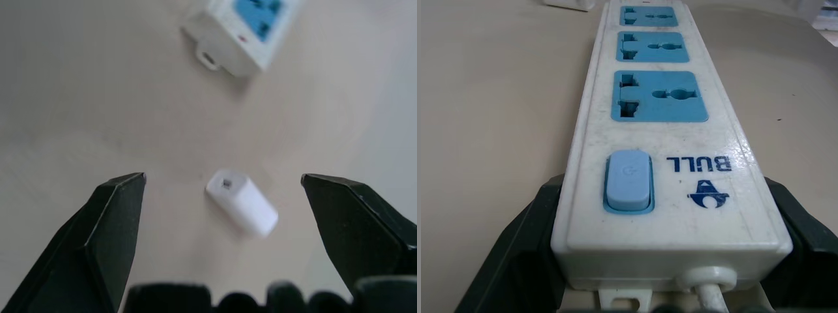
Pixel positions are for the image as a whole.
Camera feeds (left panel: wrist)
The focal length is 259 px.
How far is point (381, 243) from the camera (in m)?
0.06
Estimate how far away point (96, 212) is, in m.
0.07
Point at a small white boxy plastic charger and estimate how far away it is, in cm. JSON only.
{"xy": [242, 203], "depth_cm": 18.8}
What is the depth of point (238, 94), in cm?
22.1
